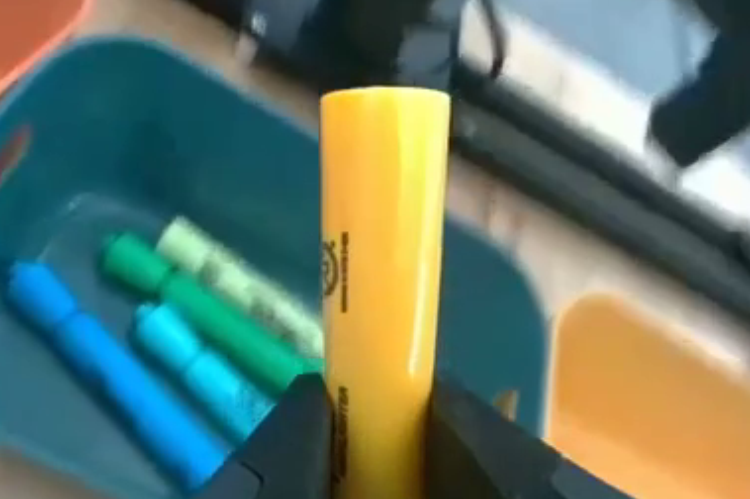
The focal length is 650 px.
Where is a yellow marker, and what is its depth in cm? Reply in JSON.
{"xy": [384, 123], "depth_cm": 8.5}
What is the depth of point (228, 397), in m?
0.249
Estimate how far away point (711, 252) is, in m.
0.458
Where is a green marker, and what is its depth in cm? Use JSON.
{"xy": [133, 264], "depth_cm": 26.0}
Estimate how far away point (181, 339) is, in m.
0.251
